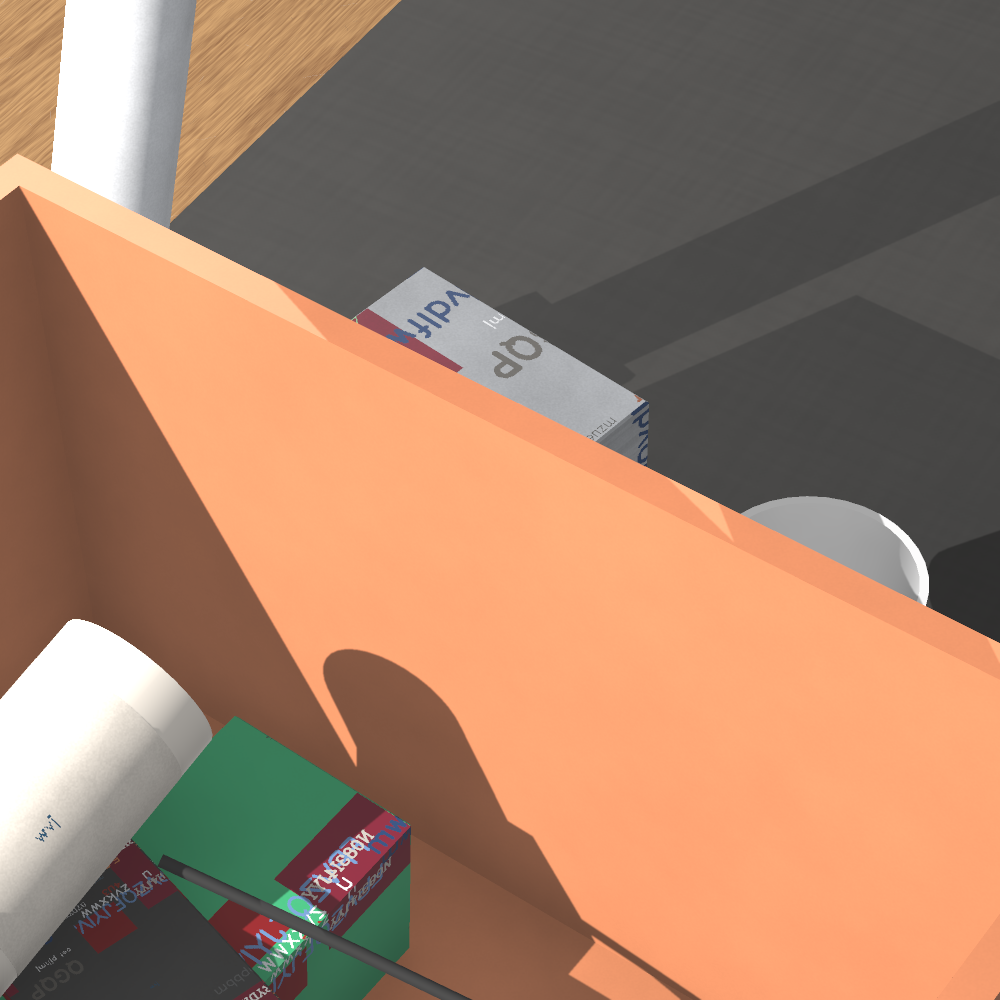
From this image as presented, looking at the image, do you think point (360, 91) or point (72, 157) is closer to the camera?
point (72, 157)

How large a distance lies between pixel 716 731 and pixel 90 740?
0.593 feet

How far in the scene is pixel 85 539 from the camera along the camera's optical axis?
0.997m

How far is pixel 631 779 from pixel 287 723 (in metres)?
0.158

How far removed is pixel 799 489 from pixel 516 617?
26.2cm

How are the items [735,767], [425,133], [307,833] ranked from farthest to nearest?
[425,133], [307,833], [735,767]

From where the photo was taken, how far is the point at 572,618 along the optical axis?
845 mm

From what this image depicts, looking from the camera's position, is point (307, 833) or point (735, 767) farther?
point (307, 833)

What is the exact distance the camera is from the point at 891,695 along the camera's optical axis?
775 millimetres

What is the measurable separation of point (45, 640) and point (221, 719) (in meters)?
0.067

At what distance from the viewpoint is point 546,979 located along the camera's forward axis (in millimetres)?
941

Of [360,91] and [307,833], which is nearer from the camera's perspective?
[307,833]

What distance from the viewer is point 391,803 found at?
978 millimetres

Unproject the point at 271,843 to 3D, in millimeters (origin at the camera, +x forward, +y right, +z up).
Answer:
(894, -71, -106)

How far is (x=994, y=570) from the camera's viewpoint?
1.068 metres

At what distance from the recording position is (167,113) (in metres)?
0.942

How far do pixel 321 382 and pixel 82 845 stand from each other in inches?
5.95

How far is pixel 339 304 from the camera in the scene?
3.853ft

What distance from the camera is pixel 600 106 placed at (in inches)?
49.67

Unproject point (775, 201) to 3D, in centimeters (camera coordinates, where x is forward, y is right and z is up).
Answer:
(121.6, 11.6, 12.6)

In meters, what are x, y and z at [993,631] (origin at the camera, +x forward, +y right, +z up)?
(1.047, 0.179, -0.048)

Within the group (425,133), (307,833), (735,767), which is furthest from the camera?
(425,133)

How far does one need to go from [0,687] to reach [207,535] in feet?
0.354
